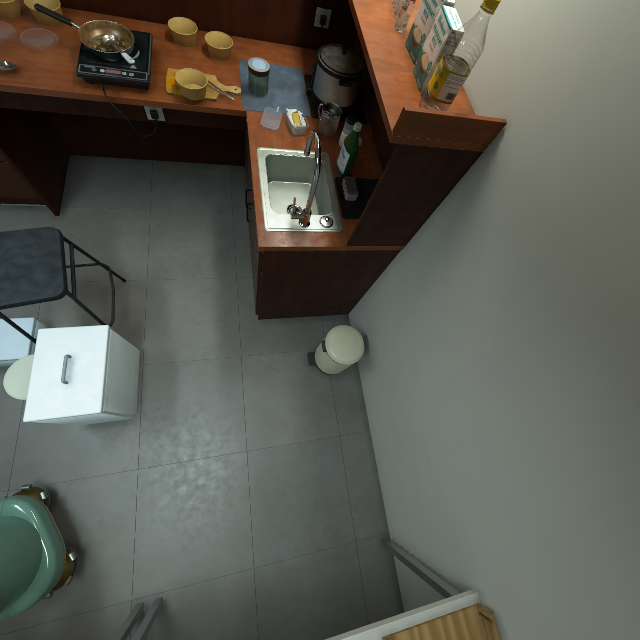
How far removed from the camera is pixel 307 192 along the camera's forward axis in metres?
1.667

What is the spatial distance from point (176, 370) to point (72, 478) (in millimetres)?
734

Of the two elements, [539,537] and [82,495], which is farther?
[82,495]

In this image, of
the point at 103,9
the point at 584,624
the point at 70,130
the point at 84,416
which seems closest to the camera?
the point at 584,624

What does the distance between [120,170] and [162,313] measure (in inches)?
49.25

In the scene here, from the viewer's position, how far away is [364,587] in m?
1.723

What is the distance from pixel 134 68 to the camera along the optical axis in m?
1.420

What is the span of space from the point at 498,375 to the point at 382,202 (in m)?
0.732

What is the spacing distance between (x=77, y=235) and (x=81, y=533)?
1815 millimetres

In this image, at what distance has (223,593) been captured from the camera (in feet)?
5.185

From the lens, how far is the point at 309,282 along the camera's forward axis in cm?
170.3

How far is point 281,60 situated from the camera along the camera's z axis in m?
1.767

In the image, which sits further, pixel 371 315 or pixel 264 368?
pixel 264 368

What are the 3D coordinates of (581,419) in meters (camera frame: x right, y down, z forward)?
(0.645, 0.245, 0.743)

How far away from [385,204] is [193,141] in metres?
1.928

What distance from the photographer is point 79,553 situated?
1.515 metres

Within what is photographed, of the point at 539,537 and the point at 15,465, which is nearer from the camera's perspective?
the point at 539,537

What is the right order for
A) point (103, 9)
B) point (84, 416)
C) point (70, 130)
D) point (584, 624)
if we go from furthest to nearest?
point (70, 130) > point (103, 9) > point (84, 416) > point (584, 624)

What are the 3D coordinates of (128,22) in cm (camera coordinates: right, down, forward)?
(-101.9, -158.4, 160.4)

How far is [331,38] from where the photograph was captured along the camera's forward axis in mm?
1830

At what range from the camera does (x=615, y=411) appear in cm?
67.3

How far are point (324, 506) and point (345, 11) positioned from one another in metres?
2.891

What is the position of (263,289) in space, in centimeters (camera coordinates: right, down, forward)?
(-31.9, -17.2, 170.2)
